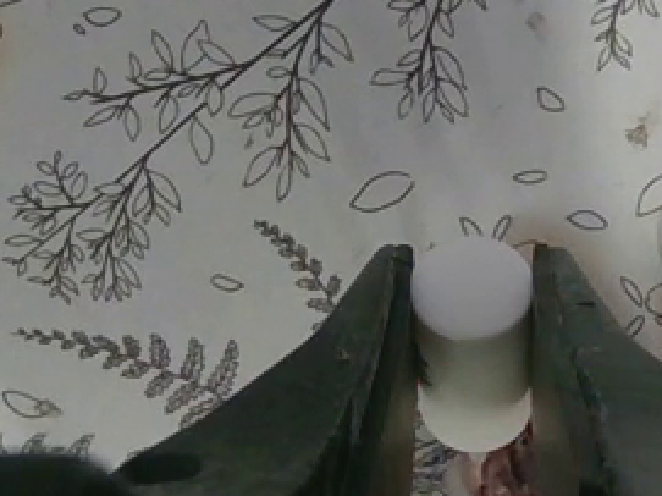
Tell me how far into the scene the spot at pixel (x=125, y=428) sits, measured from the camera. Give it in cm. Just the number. 18.6
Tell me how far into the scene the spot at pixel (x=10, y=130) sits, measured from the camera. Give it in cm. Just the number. 17.0
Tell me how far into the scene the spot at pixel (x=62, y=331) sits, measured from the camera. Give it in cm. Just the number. 18.1
